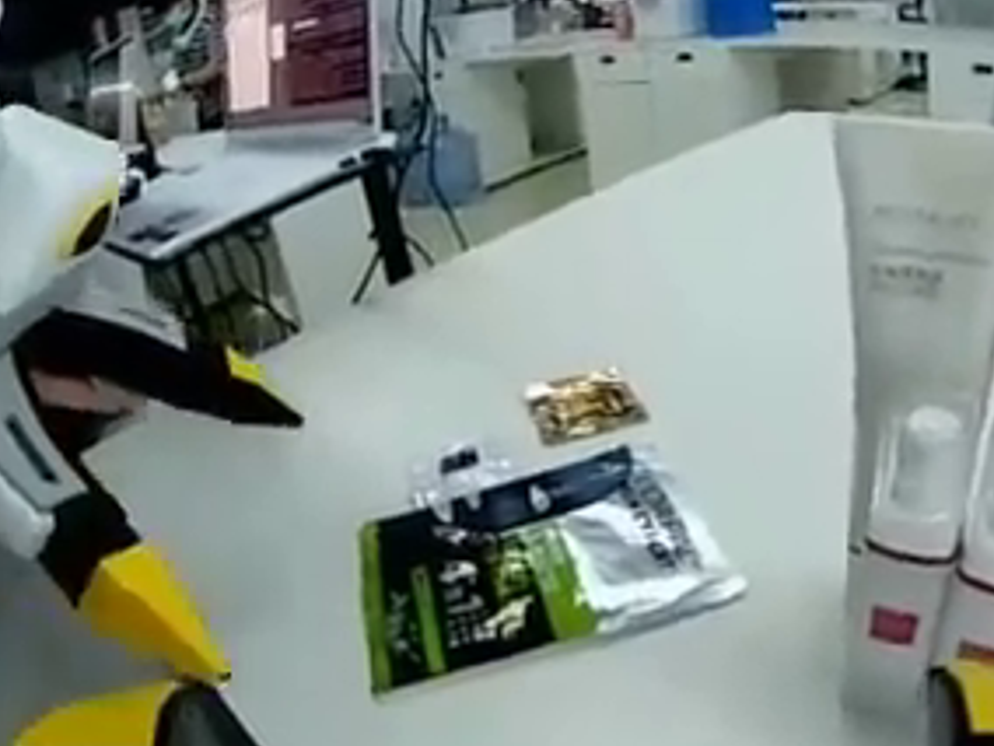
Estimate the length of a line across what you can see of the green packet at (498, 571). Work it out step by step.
Physical size ~ 15.7 cm
Edges: (367, 604), (699, 521)
Size in the image = sqrt((699 - 367)**2 + (604 - 521)**2) = 342 px
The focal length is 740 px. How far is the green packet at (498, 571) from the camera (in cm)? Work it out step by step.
Depth = focal length * physical size / size in the image = 740 * 15.7 / 342 = 34.0 cm
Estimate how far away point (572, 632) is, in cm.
28.3
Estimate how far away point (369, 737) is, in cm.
24.9
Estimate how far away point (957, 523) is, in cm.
17.4
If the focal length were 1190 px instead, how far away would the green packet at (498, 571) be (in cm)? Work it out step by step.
Depth = focal length * physical size / size in the image = 1190 * 15.7 / 342 = 54.6 cm
